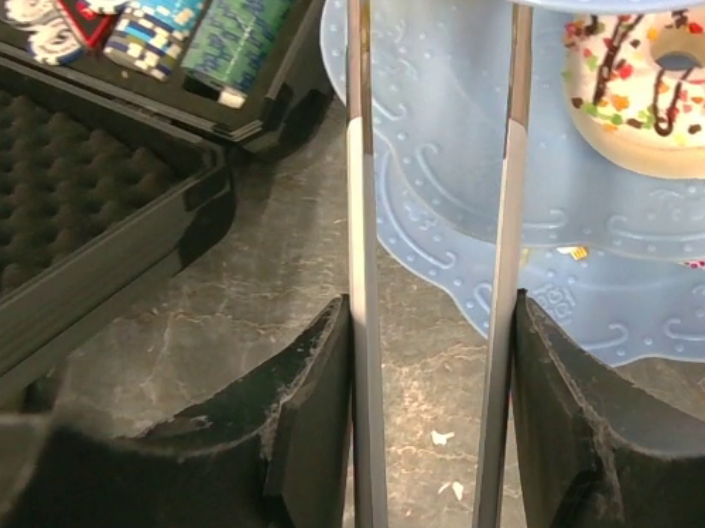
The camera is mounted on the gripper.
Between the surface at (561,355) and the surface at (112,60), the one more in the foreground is the surface at (561,355).
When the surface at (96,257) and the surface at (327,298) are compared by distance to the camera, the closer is the surface at (96,257).
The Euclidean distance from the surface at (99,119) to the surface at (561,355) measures 12.4 in.
